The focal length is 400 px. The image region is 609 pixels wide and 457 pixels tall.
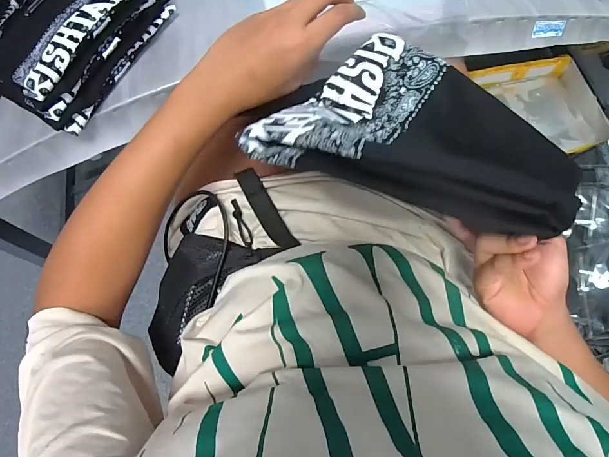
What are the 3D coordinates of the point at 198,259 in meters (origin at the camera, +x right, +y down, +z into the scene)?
(-0.115, 0.034, 0.419)

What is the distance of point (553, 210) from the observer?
23.0 cm

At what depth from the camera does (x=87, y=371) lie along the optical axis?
24.8cm

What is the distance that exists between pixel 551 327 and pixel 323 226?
25.1cm

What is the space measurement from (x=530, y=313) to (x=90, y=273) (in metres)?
0.390

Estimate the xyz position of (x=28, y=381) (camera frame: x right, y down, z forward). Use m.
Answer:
(-0.213, 0.114, 0.230)

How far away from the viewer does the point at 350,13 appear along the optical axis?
30.8 centimetres

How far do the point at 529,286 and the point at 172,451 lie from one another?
31.8cm

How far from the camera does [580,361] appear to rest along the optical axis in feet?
1.011

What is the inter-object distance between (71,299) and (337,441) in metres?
0.252

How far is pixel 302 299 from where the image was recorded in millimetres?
318

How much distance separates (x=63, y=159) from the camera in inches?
18.81

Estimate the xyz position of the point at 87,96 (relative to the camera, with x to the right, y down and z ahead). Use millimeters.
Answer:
(-276, -162, 424)

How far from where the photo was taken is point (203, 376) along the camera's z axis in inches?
12.35

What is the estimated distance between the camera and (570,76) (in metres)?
1.050

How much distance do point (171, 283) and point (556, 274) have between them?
39.3 cm

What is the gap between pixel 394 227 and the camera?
0.412 metres

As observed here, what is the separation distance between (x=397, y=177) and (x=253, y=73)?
14.8 cm
